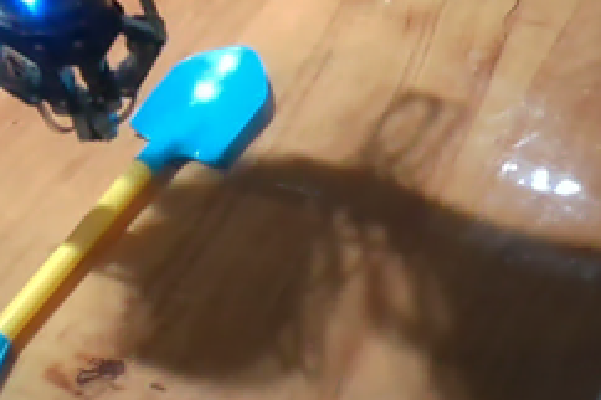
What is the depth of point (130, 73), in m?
0.789
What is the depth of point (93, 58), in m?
0.774
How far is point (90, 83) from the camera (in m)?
0.787
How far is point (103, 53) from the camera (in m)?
0.777
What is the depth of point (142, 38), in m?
0.774
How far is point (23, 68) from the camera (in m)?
0.803
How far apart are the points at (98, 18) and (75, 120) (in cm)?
10.0
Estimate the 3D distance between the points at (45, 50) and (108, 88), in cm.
5.8
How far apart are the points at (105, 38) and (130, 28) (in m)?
0.018
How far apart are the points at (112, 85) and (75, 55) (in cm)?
4.5
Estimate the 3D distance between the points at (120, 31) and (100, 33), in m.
0.013
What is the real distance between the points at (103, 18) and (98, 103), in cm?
7.8
